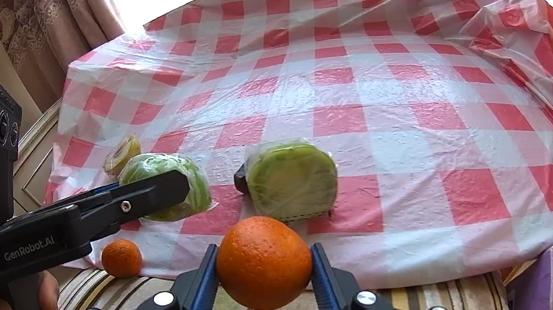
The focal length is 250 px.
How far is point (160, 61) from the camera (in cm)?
48.9
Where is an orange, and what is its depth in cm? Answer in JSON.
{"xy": [263, 260], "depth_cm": 9.6}
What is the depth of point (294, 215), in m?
0.18
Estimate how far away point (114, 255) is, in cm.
18.5
